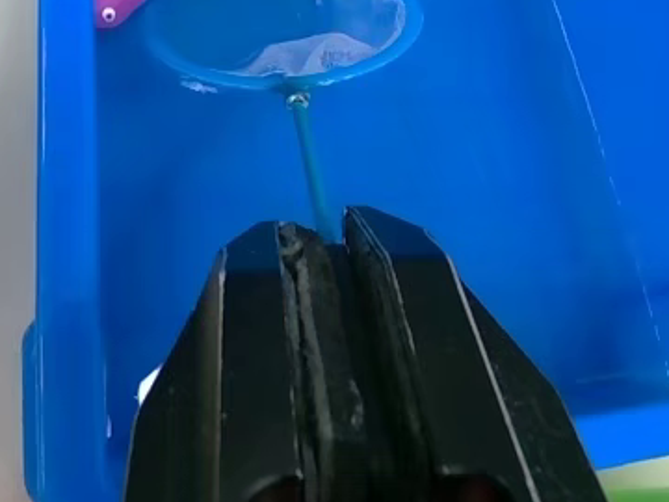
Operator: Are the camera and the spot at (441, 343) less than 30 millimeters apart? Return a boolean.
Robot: False
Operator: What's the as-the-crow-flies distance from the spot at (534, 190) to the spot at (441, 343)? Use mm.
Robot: 185
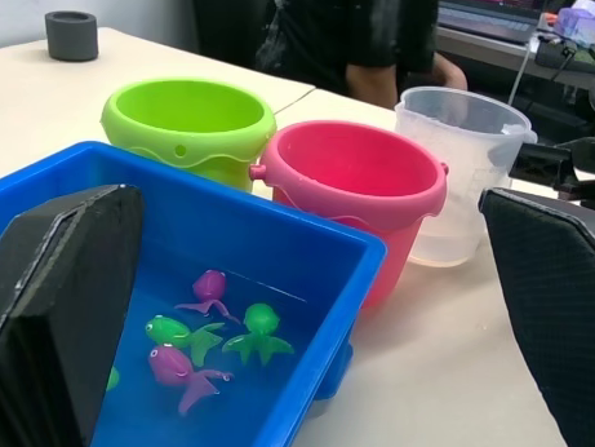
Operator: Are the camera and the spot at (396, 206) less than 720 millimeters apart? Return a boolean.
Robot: True
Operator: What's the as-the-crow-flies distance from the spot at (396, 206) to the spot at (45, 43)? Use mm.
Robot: 700
